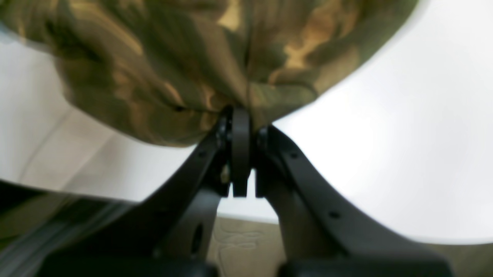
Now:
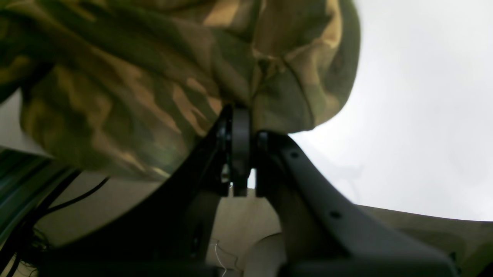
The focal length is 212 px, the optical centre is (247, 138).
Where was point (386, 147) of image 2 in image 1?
[441, 174]
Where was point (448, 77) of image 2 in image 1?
[488, 106]
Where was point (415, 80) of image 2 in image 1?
[457, 111]
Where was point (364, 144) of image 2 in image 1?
[419, 171]
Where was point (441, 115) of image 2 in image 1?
[489, 140]
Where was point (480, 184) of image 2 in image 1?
out of view
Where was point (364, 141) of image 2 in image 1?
[419, 168]
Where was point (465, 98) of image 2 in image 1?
out of view
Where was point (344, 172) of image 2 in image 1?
[402, 201]
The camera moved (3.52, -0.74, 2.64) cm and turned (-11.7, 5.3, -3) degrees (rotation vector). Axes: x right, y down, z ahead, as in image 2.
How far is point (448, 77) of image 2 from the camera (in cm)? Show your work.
Match in image 1: (488, 106)
Lens distortion: too large to triangulate
Depth by eye: about 13.7 cm
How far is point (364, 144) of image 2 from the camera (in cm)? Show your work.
Match in image 1: (419, 171)
Lens distortion: small
Corrected for the turn = (419, 171) rotated by (11.7, -5.3, 3) degrees = (386, 134)
Parallax in x = 386 - 364 = 22 px
Pixels from centre = 386 - 247 = 139 px
Depth = (focal length * move right - pixels from centre * move ahead) / parallax = (212 * 3.52 - 139 * 2.64) / 22 = (746.24 - 366.96) / 22 = 379.28 / 22 = 17.2 cm
